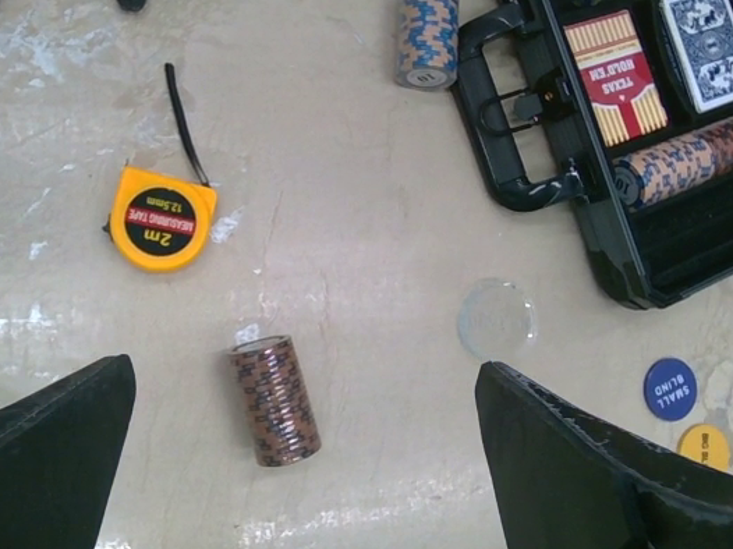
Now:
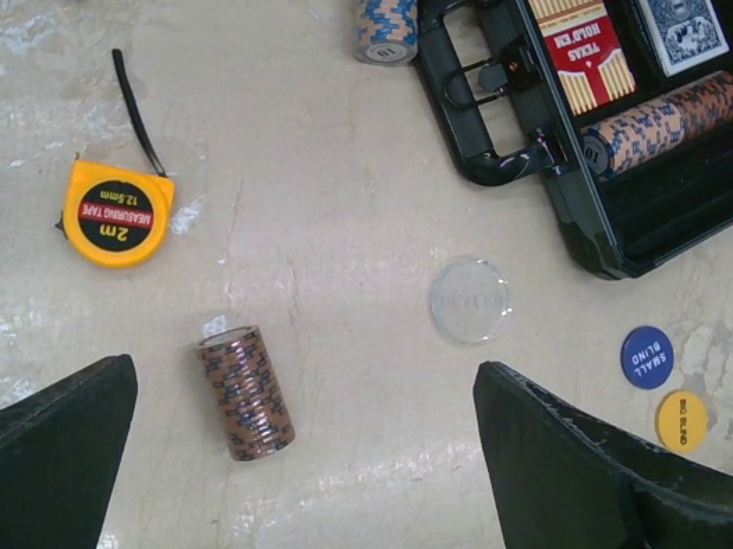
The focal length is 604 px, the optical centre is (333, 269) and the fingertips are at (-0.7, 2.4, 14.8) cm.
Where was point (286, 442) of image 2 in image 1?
[312, 451]
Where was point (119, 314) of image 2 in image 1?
[156, 316]
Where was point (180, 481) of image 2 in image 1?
[205, 484]
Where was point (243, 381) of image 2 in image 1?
[273, 388]
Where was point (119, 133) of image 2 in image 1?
[166, 143]
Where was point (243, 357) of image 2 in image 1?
[275, 365]
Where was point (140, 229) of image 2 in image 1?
[182, 235]
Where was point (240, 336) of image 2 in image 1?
[273, 344]
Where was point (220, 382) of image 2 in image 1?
[252, 388]
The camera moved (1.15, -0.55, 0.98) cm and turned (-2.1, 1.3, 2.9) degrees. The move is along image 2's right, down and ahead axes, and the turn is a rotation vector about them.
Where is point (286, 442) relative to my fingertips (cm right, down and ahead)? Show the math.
Match in image 1: (312, 451)
Lens distortion: small
With the camera's turn undone = (312, 451) rotated by (2.1, -1.3, -2.9) degrees = (307, 428)
Shift in x = 307 - 286 = 21 px
Pixels from centre = 307 - 333 = -26 px
Depth = (focal length * move right - pixels from centre * move ahead) / shift = (604 * 1.15 - (-26) * 0.98) / 21 = (694.6 - (-25.48)) / 21 = 720.08 / 21 = 34.3 cm
Right of the camera = (x - centre x) * depth / focal length = (286 - 333) * 34.3 / 604 = -2.7 cm
Down from the camera = (y - centre y) * depth / focal length = (442 - 269) * 34.3 / 604 = 9.8 cm
Offset = (right, down, depth) - fingertips = (-2.7, 9.8, 34.3) - (-0.7, 2.4, 14.8) = (-2.0, 7.4, 19.5) cm
If I closed now, would that point be between the fingertips? no
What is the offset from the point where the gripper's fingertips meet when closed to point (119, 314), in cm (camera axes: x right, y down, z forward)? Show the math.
Match in image 1: (156, 316)
Lens distortion: small
With the camera's turn undone = (156, 316) rotated by (2.1, -1.3, -2.9) degrees = (144, 303)
Shift in x = 144 - 119 = 25 px
Pixels from centre = 144 - 333 = -189 px
Depth = (focal length * move right - pixels from centre * move ahead) / shift = (604 * 1.15 - (-189) * 0.98) / 25 = (694.6 - (-185.22)) / 25 = 879.82 / 25 = 35.2 cm
Right of the camera = (x - centre x) * depth / focal length = (119 - 333) * 35.2 / 604 = -12.5 cm
Down from the camera = (y - centre y) * depth / focal length = (314 - 269) * 35.2 / 604 = 2.6 cm
Offset = (right, down, depth) - fingertips = (-12.5, 2.6, 35.2) - (-0.7, 2.4, 14.8) = (-11.8, 0.2, 20.4) cm
If I closed now, would that point be between the fingertips? no
